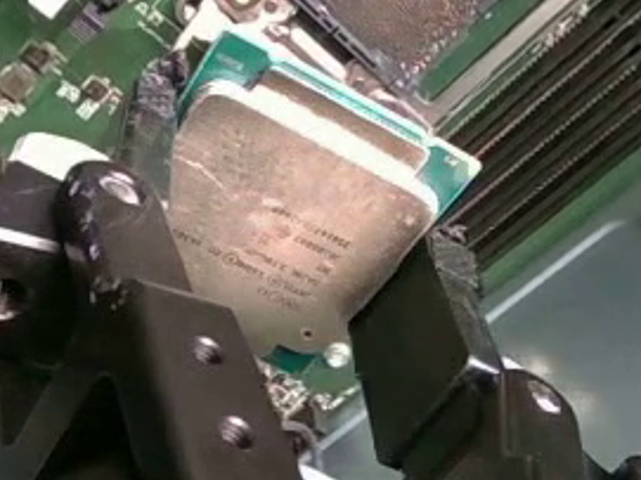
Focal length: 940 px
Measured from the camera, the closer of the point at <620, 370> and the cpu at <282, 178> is the cpu at <282, 178>.
